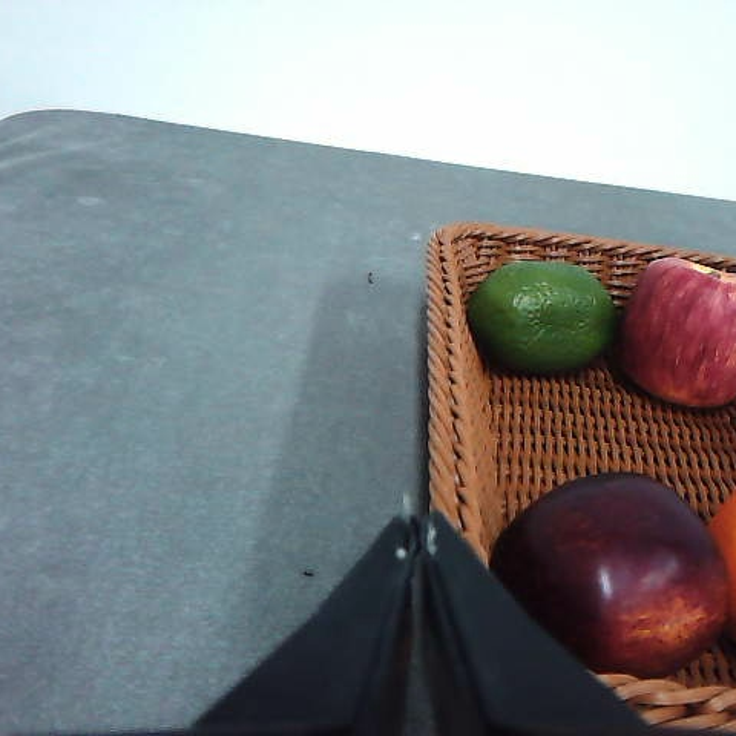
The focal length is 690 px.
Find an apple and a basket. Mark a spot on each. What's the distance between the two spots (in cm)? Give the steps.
Apple: pixel (699, 322), depth ≈ 32.5 cm
Basket: pixel (512, 436), depth ≈ 32.3 cm
Offset in the image plane ≈ 10.2 cm
Depth offset = 32.5 − 32.3 = 0.2 cm
Total distance = √(offset in the image plane² + depth offset²) = √(10.2² + 0.2²) = 10.2 cm
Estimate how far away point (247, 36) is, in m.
0.649
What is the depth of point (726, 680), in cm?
22.9
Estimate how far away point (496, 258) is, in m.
0.398
